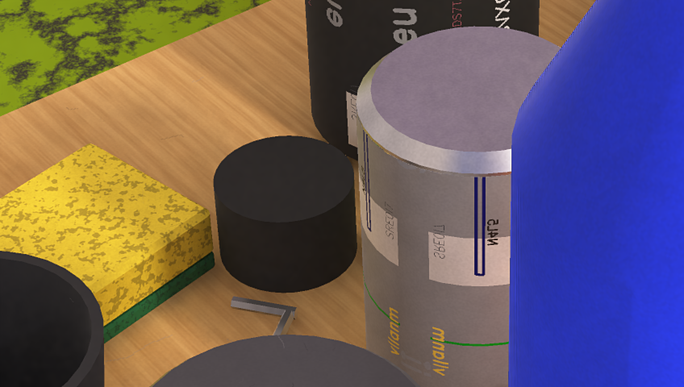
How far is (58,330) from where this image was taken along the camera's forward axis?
0.542 metres

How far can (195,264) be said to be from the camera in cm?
68.6

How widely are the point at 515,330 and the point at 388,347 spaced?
22.4 cm

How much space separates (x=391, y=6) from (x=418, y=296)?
142mm

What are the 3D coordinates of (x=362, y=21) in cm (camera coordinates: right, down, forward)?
(0.7, -5.7, 68.8)

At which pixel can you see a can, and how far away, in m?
(442, 200), 0.543 m

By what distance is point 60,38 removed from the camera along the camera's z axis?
80.35 inches

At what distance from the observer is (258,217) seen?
66.6cm

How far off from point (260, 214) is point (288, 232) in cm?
1.1

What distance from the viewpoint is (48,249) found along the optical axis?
26.19 inches

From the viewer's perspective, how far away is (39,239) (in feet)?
2.196

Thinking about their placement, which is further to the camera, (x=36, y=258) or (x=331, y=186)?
(x=331, y=186)

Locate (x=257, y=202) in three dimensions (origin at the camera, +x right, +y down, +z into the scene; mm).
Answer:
(-27, 3, 672)

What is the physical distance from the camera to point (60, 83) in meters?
1.980

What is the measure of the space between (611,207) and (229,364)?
0.184 meters

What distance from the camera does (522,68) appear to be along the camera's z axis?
565mm

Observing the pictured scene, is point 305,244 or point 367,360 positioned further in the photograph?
point 305,244

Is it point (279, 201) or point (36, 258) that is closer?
point (36, 258)
